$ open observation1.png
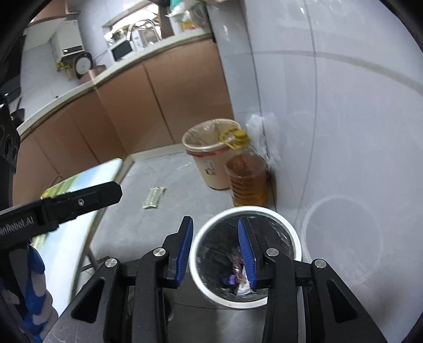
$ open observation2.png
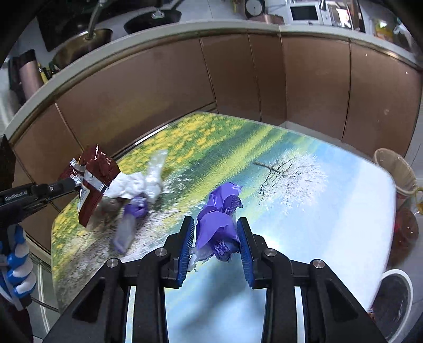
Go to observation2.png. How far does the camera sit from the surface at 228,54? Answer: 56.4 centimeters
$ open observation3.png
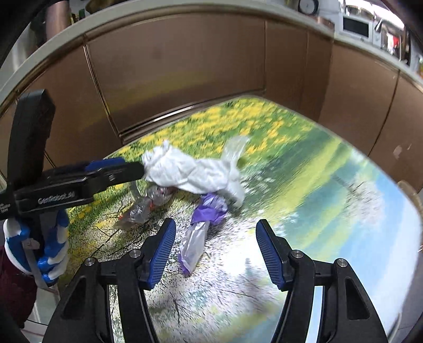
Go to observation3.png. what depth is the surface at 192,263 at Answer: 14.2 centimeters
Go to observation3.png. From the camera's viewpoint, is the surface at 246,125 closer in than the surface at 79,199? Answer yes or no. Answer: No
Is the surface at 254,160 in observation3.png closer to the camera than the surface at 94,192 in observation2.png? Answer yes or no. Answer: No
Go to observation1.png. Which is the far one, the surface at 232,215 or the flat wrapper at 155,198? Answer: The flat wrapper at 155,198
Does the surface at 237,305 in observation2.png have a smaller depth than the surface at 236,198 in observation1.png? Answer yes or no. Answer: Yes
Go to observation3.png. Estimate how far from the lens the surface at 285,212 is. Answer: 18.4 centimeters
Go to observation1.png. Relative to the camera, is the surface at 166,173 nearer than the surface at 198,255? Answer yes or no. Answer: No
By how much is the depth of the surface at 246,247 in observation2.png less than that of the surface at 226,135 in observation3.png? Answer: 21.4 centimeters
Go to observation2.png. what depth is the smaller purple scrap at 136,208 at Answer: 21.6 centimeters
